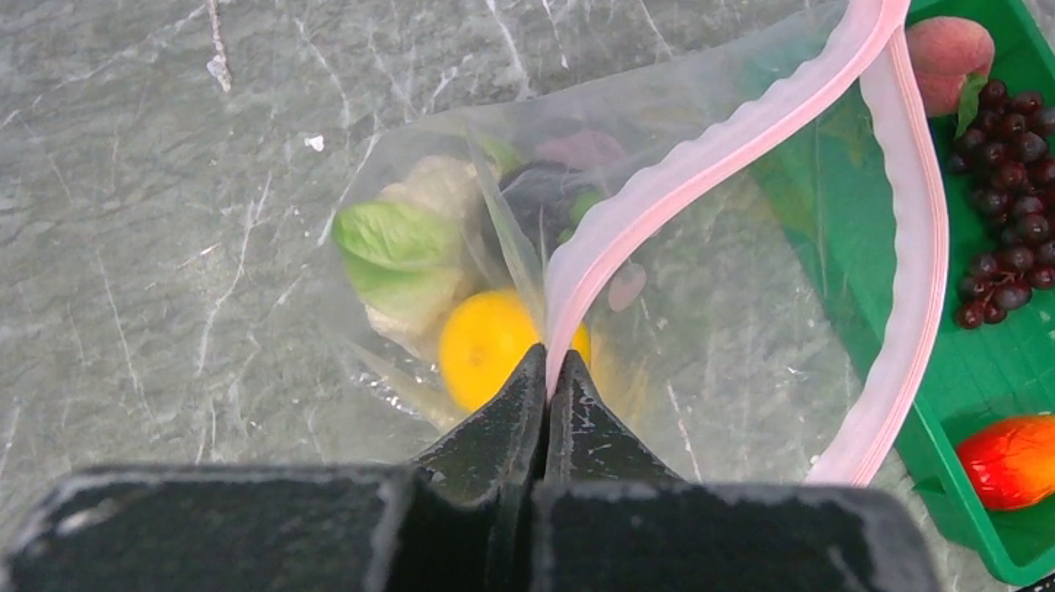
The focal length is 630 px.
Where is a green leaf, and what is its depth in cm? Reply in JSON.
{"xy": [969, 95], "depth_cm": 44.9}
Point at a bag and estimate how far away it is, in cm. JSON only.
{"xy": [793, 182], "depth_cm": 46.9}
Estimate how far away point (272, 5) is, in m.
0.424
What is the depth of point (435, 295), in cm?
33.2
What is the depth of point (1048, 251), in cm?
43.6
